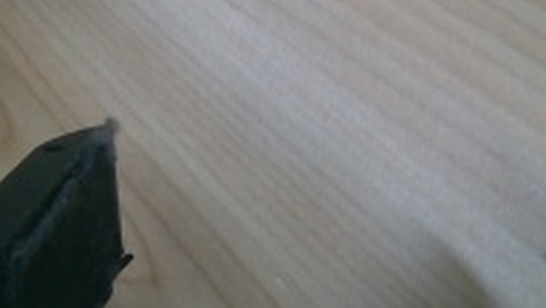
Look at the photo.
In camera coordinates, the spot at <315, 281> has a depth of 0.128 m.
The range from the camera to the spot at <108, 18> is 0.144 m.
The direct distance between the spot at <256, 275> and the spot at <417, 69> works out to 0.062 m.
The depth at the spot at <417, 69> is 0.146 m.
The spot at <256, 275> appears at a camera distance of 0.128 m.
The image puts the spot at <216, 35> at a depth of 0.144 m.
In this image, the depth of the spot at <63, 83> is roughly 0.137 m.
